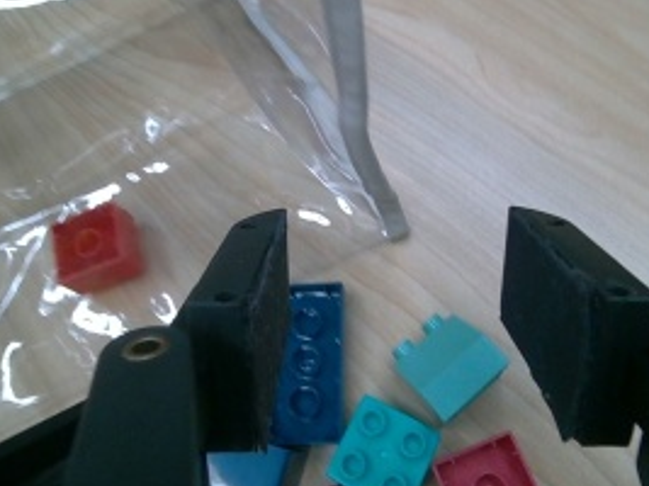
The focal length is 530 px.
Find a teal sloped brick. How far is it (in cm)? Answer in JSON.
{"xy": [453, 365], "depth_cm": 19.2}
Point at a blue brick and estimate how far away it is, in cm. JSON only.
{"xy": [314, 363], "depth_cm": 21.3}
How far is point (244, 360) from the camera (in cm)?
7.2
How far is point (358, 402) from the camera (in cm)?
21.5
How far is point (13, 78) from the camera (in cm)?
32.2
